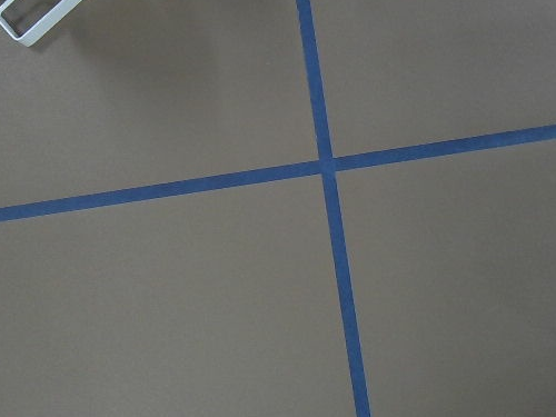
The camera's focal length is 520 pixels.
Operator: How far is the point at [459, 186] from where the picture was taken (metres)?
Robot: It's 0.362 meters away.
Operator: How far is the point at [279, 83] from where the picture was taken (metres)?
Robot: It's about 0.373 meters away.
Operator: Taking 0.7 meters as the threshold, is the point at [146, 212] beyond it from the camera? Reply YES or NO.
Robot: NO
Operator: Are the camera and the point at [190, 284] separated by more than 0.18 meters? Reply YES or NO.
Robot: YES
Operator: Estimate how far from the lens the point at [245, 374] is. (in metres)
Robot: Depth: 0.372 meters.
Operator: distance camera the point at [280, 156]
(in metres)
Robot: About 0.372 meters.
